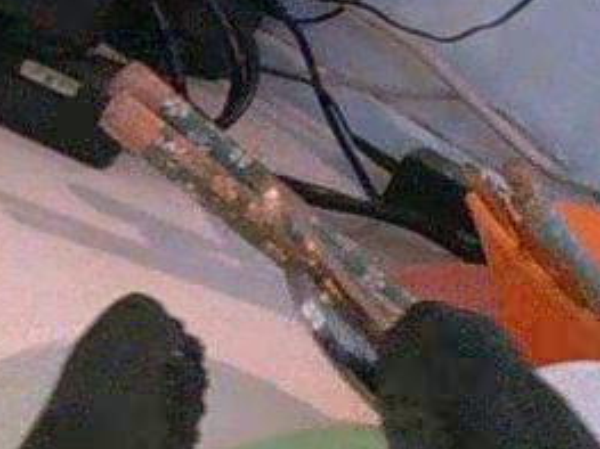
Seen from the camera, the spot at 151,201 lies at a depth of 14.6 inches.
The range from the camera to the spot at 83,28 is 14.5 inches.
Of the spot at 117,333 and the spot at 12,112, nearest the camera position is the spot at 117,333.
